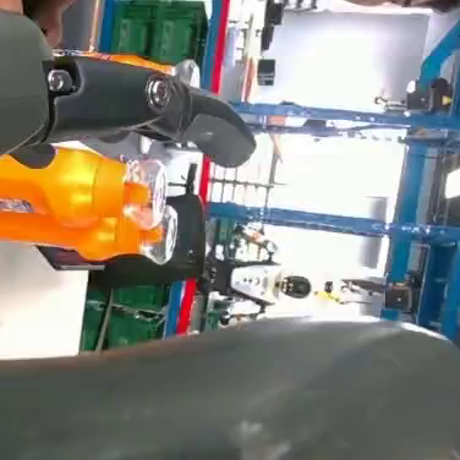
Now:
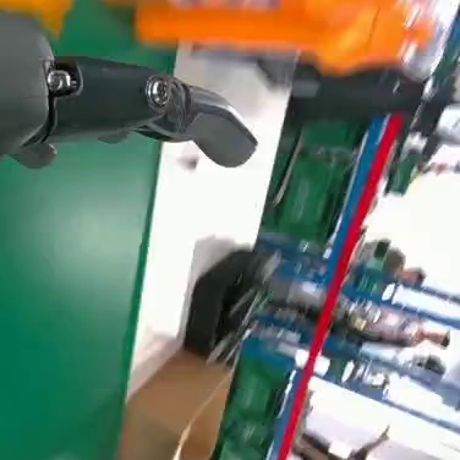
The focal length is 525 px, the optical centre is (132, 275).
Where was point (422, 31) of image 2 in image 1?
[156, 230]
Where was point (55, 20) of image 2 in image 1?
out of view
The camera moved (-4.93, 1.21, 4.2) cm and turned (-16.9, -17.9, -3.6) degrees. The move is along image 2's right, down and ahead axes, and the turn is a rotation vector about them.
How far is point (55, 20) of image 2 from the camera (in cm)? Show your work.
Match in image 1: out of view, so can't triangulate
Estimated depth ≈ 43.8 cm
